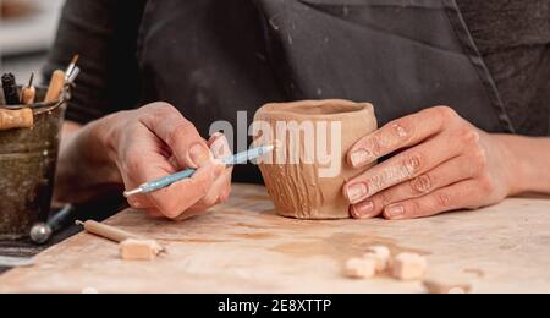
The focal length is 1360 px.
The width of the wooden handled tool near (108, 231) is 1 centimetre.
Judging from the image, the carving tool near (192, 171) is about 14 centimetres long.
